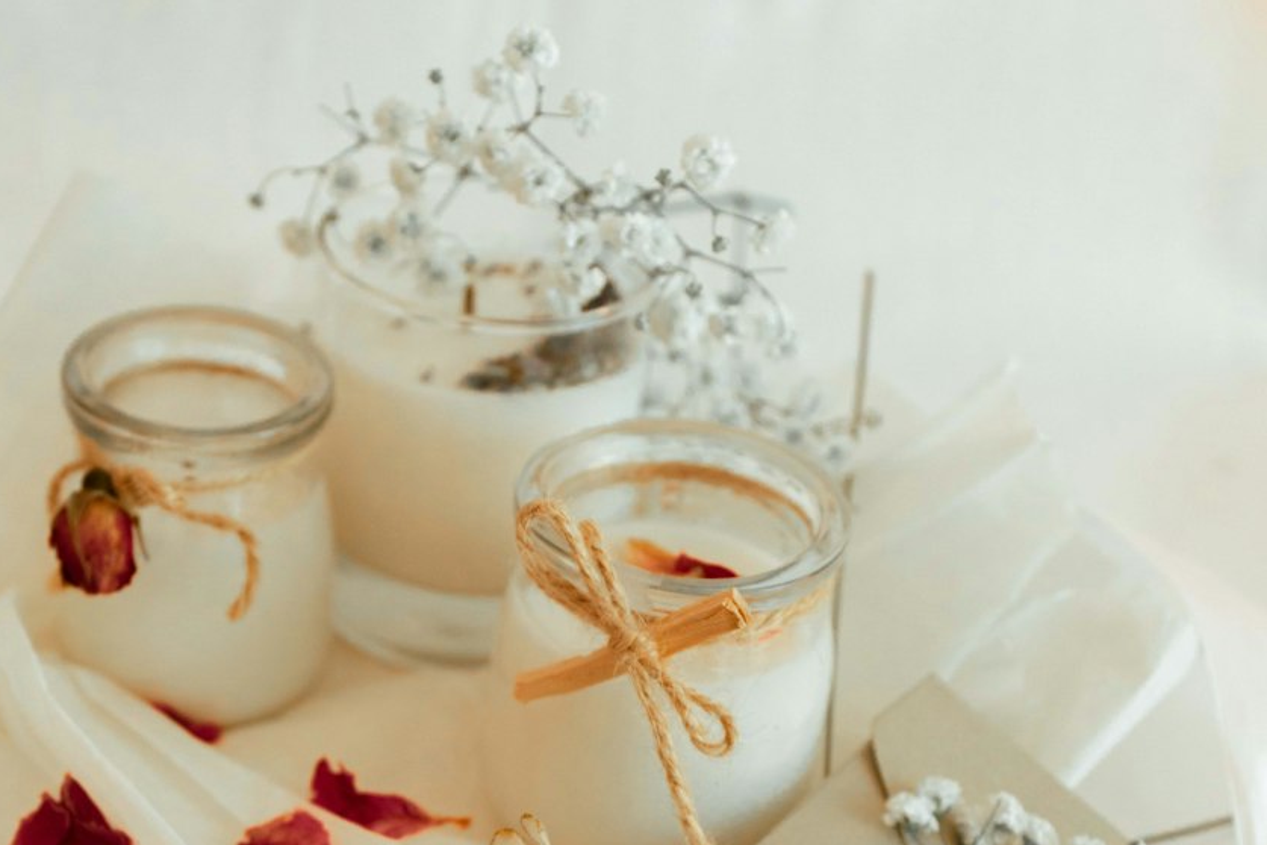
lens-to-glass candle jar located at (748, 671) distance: 52.3 cm
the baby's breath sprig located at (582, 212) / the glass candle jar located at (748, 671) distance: 11.6 cm
